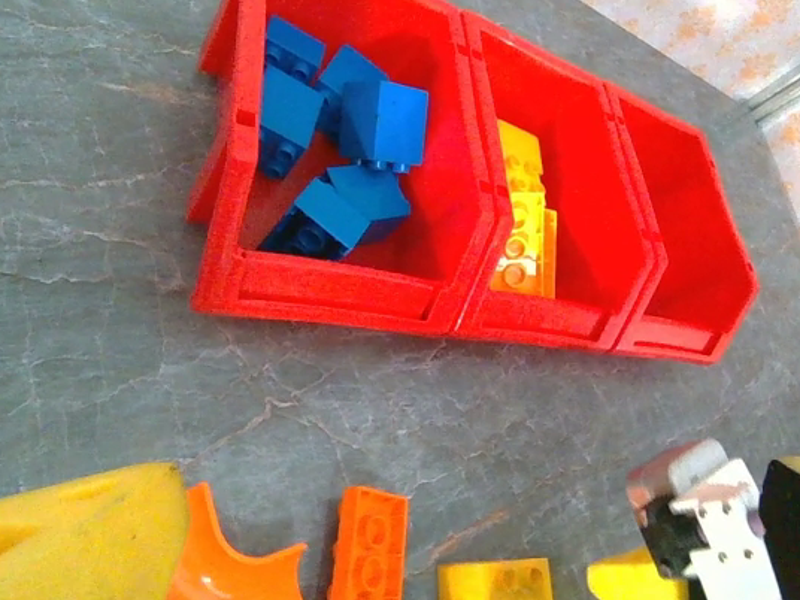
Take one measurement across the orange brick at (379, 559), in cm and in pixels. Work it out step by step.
Physical size ≈ 3.1 cm
Edges: (334, 557), (405, 561)
Apparent size = √((405 - 334)² + (561 - 557)²) = 71 px
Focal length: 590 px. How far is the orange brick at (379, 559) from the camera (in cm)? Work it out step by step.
Distance from the camera = focal length · physical size / apparent size = 590 · 3.1 / 71 = 25.8 cm
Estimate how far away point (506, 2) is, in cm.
53.2
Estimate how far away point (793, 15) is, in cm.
72.5
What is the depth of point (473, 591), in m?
0.263
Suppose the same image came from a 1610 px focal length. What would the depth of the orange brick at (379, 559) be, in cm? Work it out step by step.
Distance from the camera = focal length · physical size / apparent size = 1610 · 3.1 / 71 = 70.3 cm
